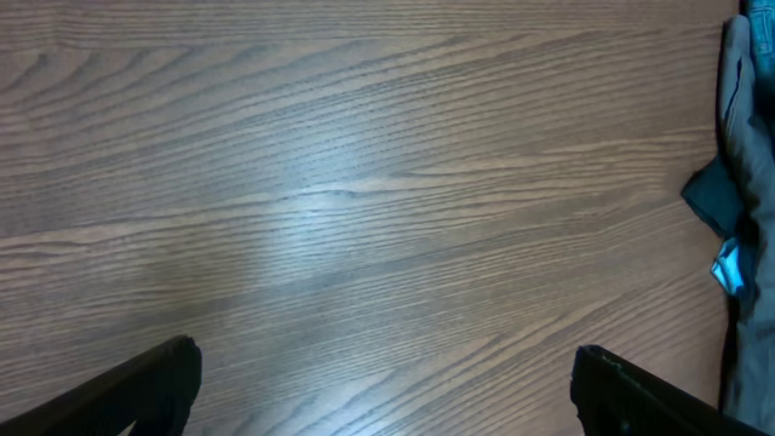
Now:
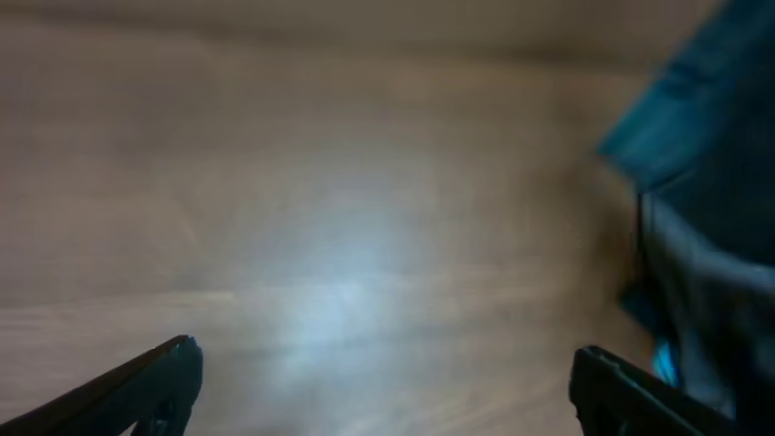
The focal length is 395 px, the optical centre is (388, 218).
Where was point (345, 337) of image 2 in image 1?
[312, 274]
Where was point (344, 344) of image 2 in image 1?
[311, 285]
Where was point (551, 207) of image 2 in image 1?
[606, 59]
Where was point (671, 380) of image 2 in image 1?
[734, 287]
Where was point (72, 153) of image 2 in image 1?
out of view
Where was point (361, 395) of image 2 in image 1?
[342, 353]
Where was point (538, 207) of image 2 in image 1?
[588, 60]
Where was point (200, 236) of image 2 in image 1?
[35, 129]
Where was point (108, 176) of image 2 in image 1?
out of view
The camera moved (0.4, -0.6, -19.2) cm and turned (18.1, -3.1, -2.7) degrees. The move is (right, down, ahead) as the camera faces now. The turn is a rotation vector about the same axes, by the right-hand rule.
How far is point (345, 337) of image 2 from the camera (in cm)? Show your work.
Match in image 1: (312, 274)
Lens distortion: small
With the camera's turn undone = (312, 274) rotated by (-18.1, 3.1, 2.7) degrees = (322, 407)
Shift in y = 407 - 337 = 70 px
Pixels from centre = 407 - 218 = 189 px
Depth = (focal length × move down - pixels from centre × move ahead) / shift = (395 × (-0.6) - 189 × (-19.2)) / 70 = (-237 - (-3628.8)) / 70 = 3391.8 / 70 = 48.5 cm
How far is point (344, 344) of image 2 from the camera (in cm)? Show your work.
Match in image 1: (311, 285)
Lens distortion: small
With the camera's turn undone = (311, 285) rotated by (-18.1, 3.1, 2.7) degrees = (319, 420)
Shift in y = 420 - 344 = 76 px
Pixels from centre = 420 - 218 = 202 px
Depth = (focal length × move down - pixels from centre × move ahead) / shift = (395 × (-0.6) - 202 × (-19.2)) / 76 = (-237 - (-3878.4)) / 76 = 3641.4 / 76 = 47.9 cm
